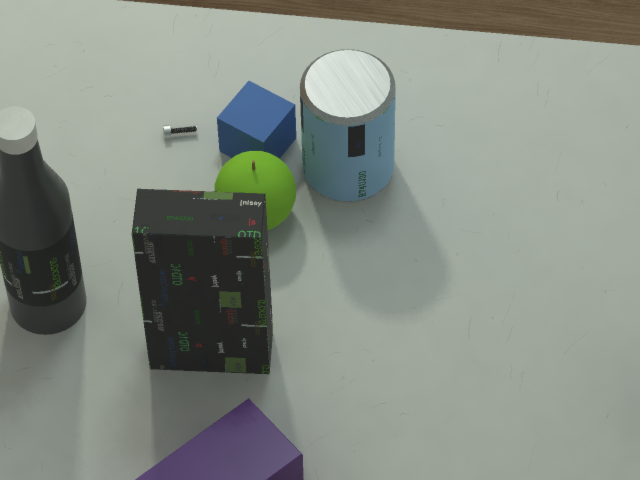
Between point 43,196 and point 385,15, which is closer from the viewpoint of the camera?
point 43,196

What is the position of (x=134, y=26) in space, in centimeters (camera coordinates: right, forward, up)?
(-15.6, 210.1, 18.0)

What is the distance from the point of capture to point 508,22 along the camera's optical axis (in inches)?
115.96

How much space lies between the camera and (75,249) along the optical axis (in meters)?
1.874

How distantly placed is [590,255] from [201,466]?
1.213ft

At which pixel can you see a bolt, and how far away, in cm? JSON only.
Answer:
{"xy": [177, 130], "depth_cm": 202.8}

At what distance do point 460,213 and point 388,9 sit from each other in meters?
1.005

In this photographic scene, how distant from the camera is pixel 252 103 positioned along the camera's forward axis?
199.6 cm

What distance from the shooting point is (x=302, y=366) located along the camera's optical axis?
1908 millimetres

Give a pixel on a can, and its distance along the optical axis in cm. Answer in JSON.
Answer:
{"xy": [348, 125], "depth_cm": 190.7}

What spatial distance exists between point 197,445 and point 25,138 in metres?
0.259

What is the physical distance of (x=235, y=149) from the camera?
200.8cm

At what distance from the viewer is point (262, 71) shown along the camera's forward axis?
6.797 feet

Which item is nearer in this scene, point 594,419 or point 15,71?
point 594,419

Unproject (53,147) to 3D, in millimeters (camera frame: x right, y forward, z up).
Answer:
(-217, 2030, 75)

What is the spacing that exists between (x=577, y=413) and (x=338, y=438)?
0.182m

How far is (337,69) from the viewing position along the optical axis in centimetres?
193.2

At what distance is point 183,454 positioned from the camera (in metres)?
1.812

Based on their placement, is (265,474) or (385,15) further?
(385,15)
